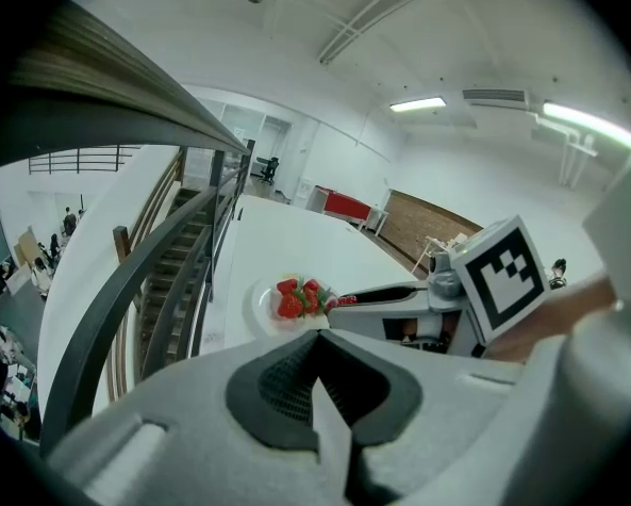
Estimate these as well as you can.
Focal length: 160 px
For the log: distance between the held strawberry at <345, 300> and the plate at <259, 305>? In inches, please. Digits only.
4.5
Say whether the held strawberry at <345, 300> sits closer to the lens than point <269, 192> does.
Yes
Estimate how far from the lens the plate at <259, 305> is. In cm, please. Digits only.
20.4
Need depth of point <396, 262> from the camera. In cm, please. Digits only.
62.4
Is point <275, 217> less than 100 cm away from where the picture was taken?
Yes
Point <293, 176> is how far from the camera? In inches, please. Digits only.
159.5
